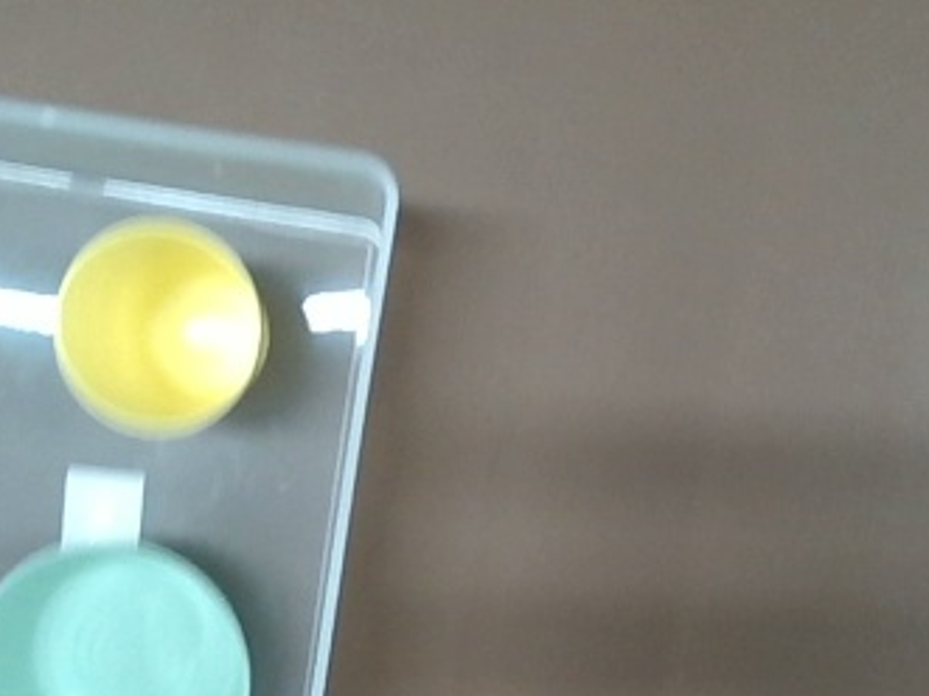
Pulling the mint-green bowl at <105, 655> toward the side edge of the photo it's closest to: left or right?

Left

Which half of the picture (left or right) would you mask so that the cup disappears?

Left

